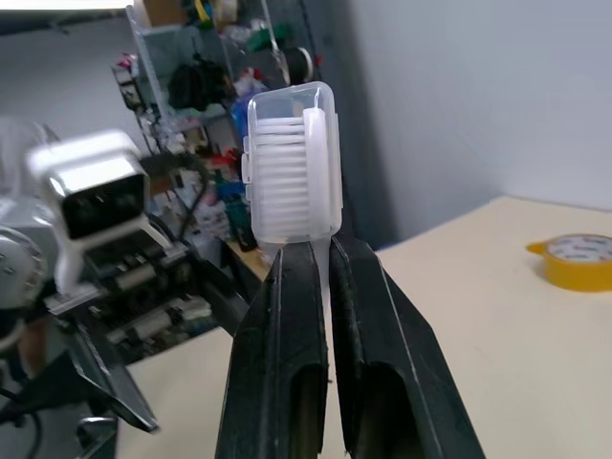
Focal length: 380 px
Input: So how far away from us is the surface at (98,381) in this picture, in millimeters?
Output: 150 millimeters
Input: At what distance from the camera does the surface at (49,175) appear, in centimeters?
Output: 16.3 centimeters
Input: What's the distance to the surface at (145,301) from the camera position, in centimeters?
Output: 20.4 centimeters
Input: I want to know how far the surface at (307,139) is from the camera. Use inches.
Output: 3.9 inches
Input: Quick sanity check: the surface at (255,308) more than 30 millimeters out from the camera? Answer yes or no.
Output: yes
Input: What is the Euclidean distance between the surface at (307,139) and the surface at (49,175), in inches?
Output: 5.0 inches
